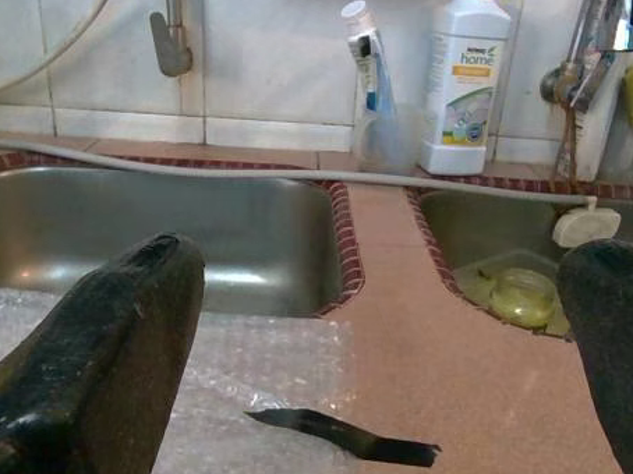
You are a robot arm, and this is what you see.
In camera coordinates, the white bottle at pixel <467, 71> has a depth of 24.5 inches.
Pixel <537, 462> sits 11.1 inches from the camera.
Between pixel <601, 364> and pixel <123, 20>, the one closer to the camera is pixel <601, 364>.
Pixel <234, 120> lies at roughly 28.4 inches from the camera.
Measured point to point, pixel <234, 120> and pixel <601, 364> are 26.5 inches apart.
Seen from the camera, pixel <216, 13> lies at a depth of 26.3 inches.
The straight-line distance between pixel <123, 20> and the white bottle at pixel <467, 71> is 16.2 inches.
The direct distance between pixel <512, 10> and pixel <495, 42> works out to 3.5 inches.
